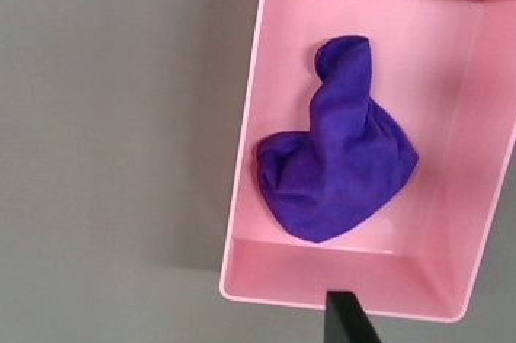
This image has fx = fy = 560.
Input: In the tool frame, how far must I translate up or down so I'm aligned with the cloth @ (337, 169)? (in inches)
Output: 2.3 inches down
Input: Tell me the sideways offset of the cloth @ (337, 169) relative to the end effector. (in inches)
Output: 6.0 inches to the right
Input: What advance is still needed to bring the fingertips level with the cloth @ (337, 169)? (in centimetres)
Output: around 40.0 centimetres
